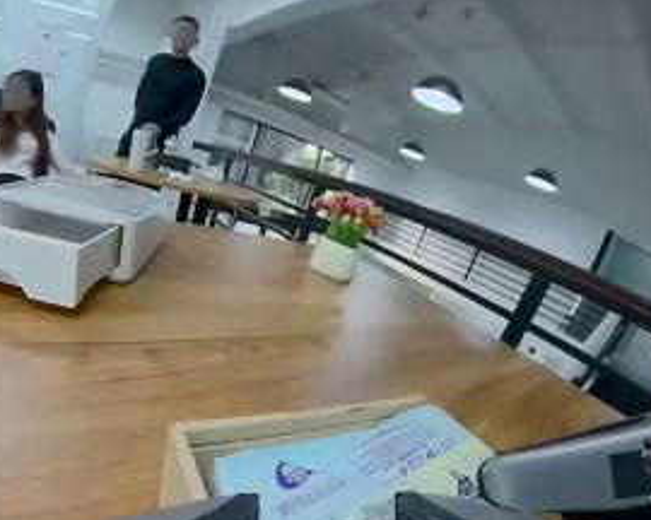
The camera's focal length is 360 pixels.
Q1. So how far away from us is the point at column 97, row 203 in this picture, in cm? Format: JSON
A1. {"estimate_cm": 45.4}

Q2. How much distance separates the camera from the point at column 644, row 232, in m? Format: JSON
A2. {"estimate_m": 4.523}

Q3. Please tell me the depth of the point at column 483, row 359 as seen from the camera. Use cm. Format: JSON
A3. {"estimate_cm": 59.0}

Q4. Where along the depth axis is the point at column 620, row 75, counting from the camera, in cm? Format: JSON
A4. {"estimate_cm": 326.0}

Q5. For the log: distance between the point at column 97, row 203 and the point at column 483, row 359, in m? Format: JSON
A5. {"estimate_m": 0.655}

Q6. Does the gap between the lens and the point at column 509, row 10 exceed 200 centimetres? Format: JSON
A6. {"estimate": true}

